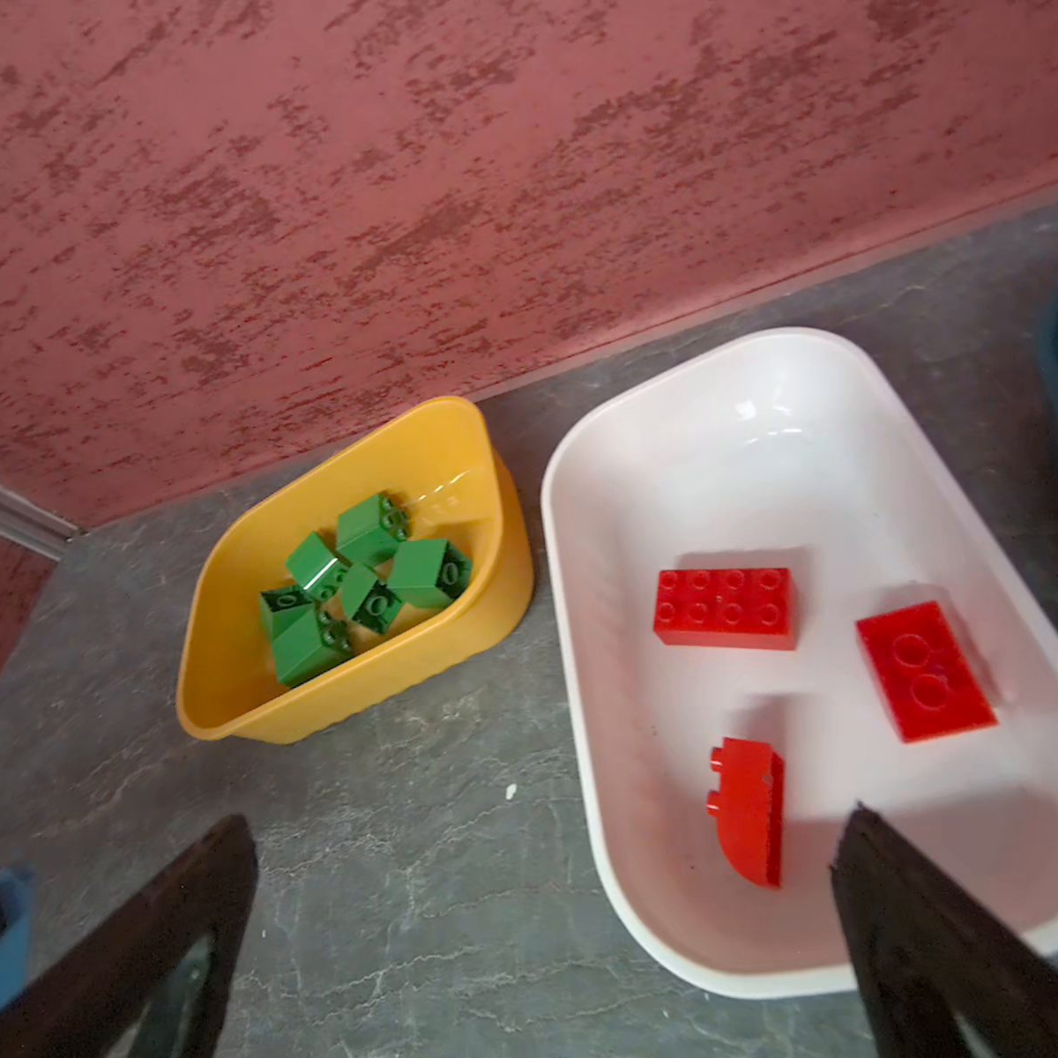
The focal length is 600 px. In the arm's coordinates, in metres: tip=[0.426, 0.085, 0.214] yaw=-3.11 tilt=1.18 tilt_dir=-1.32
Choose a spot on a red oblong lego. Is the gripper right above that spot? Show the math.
Red oblong lego: at (714, 607)
Going straight down, the gripper lands at: (762, 935)
Offset right in the picture ≈ 0.009 m, after correcting for the viewing angle (in raw pixels, the point is left of the landing spot)
Offset up in the picture ≈ 0.122 m
Picture right, in the arm's axes = (cos(yaw), sin(yaw)) = (cos(-3.11), sin(-3.11)) = (-1.000, -0.032)
Picture up, in the arm's axes = (-sin(yaw), cos(yaw)) = (0.032, -1.000)
Move = offset right × picture right + offset up × picture up = 0.009 × (-1.000, -0.032) + 0.122 × (0.032, -1.000) = (-0.005, -0.122) m
Goal = tip + move = (0.426, 0.085) + (-0.005, -0.122) = (0.421, -0.037) m
Length of the move = √((-0.005)² + (-0.122)²) = 0.122 m
Lined up (within 0.02 m)? 0.122 ≥ 0.02, so no
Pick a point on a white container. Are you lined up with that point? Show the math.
White container: at (767, 457)
Going straight down, the gripper lands at: (762, 935)
Offset right in the picture ≈ 0.051 m
Offset up in the picture ≈ 0.204 m
Picture right, in the arm's axes = (cos(yaw), sin(yaw)) = (cos(-3.11), sin(-3.11)) = (-1.000, -0.032)
Picture up, in the arm's axes = (-sin(yaw), cos(yaw)) = (0.032, -1.000)
Move = offset right × picture right + offset up × picture up = 0.051 × (-1.000, -0.032) + 0.204 × (0.032, -1.000) = (-0.044, -0.206) m
Goal = tip + move = (0.426, 0.085) + (-0.044, -0.206) = (0.382, -0.121) m
Length of the move = √((-0.044)² + (-0.206)²) = 0.211 m
Lined up (within 0.02 m)? 0.211 ≥ 0.02, so no
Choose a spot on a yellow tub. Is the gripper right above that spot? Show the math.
Yellow tub: at (426, 460)
Going straight down, the gripper lands at: (762, 935)
Offset right in the picture ≈ -0.168 m
Offset up in the picture ≈ 0.276 m
Picture right, in the arm's axes = (cos(yaw), sin(yaw)) = (cos(-3.11), sin(-3.11)) = (-1.000, -0.032)
Picture up, in the arm's axes = (-sin(yaw), cos(yaw)) = (0.032, -1.000)
Move = offset right × picture right + offset up × picture up = -0.168 × (-1.000, -0.032) + 0.276 × (0.032, -1.000) = (0.177, -0.271) m
Goal = tip + move = (0.426, 0.085) + (0.177, -0.271) = (0.603, -0.186) m
Length of the move = √(0.177² + (-0.271)²) = 0.324 m
Lined up (within 0.02 m)? 0.324 ≥ 0.02, so no
